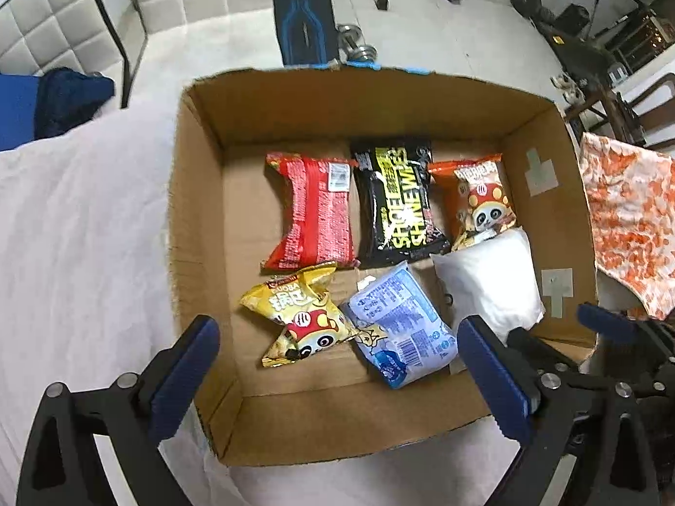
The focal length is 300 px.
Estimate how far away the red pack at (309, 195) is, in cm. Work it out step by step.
Real size ≈ 8.9 cm
Opposite edges: (308, 265), (311, 158)
Apparent size = √((311 - 308)² + (265 - 158)²) = 107 px
Distance = focal length · real size / apparent size = 300 · 8.9 / 107 = 25.0 cm
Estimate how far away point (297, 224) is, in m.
0.231
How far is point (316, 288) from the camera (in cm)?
21.8
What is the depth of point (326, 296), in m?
0.222
